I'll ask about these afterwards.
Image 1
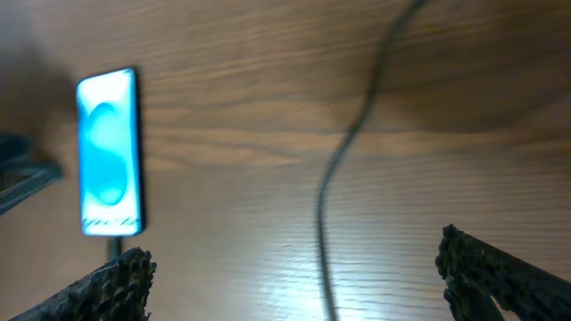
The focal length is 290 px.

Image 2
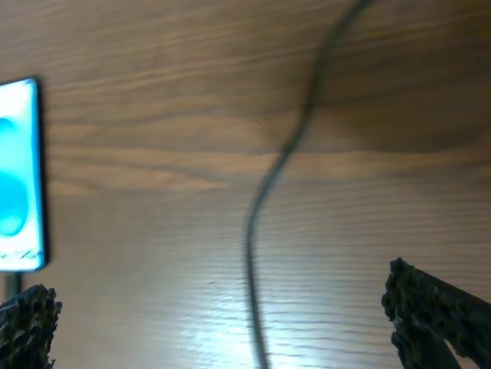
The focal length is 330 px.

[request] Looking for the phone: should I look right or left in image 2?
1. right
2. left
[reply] 2
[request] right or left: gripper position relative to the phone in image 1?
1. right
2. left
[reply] 1
